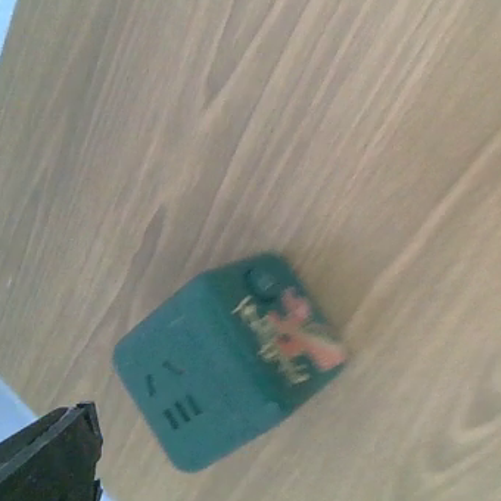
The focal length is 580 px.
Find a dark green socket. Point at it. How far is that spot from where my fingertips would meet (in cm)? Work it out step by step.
Where the fingertips would meet: pixel (329, 440), depth ≈ 9.5 cm
Dark green socket: pixel (240, 348), depth ≈ 18.8 cm
Ahead = object depth − fingertip depth = 18.8 − 9.5 = 9.3 cm
Right of the fingertips ≈ -2.8 cm
Down from the fingertips ≈ 0.3 cm
Total distance = √(ahead² + right² + down²) = √(9.3² + (-2.8)² + 0.3²) = 9.7 cm
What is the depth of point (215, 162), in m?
0.249
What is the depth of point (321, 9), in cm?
21.8
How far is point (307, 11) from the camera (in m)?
0.221
